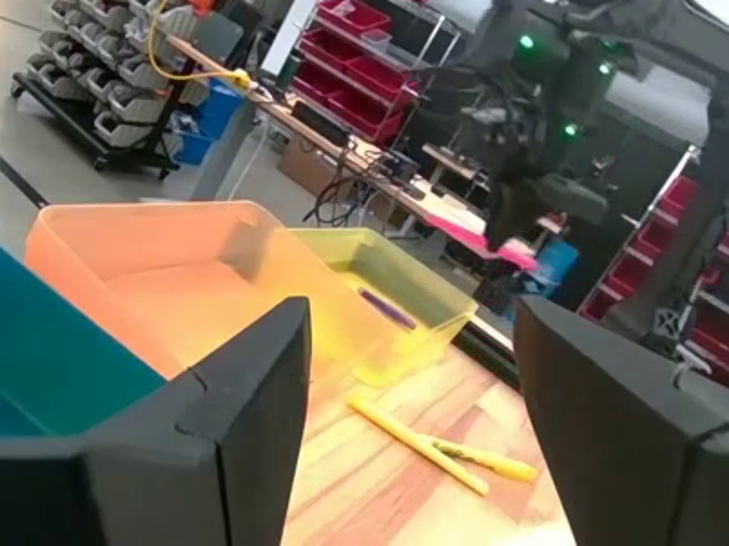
Prompt: Break down the path from the hand to the yellow marker seen at (421, 443) into its three gripper-frame parts. Use inches.
Response: 1.5 right / 11.3 down / 12.0 forward

